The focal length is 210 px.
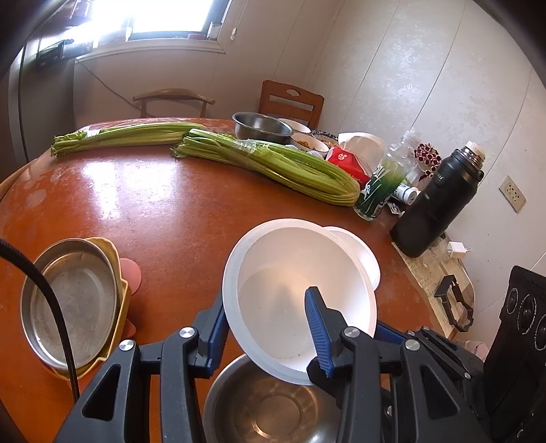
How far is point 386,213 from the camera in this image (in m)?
0.507

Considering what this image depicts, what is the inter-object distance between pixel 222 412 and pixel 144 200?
30.6cm

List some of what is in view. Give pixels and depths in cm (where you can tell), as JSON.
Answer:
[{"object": "black flask", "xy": [437, 201], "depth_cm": 31.6}, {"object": "steel plate", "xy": [72, 300]}, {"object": "large white bowl", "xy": [290, 273], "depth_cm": 16.8}, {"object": "red-brown table", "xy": [154, 211], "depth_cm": 27.9}, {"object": "green bottle", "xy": [379, 184], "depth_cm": 38.3}]

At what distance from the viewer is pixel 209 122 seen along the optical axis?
0.574m

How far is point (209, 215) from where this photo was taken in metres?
0.309

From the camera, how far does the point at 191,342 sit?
0.072 meters

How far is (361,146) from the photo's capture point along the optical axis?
0.442m

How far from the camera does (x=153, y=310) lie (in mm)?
192

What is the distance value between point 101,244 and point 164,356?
0.592 feet

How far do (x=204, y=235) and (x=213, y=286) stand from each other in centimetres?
8.0

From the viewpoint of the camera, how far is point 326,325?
0.084m

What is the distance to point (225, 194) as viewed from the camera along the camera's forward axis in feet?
1.159

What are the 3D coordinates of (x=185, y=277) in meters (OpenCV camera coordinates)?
(-0.101, 0.047, 0.231)

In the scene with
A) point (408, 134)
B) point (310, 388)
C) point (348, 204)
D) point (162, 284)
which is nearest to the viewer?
point (310, 388)

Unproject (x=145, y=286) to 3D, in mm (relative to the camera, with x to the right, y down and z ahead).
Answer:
(-145, 55, 206)

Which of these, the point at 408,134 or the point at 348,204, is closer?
the point at 408,134

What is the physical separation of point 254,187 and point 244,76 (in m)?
1.117

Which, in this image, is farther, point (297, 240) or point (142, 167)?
point (142, 167)
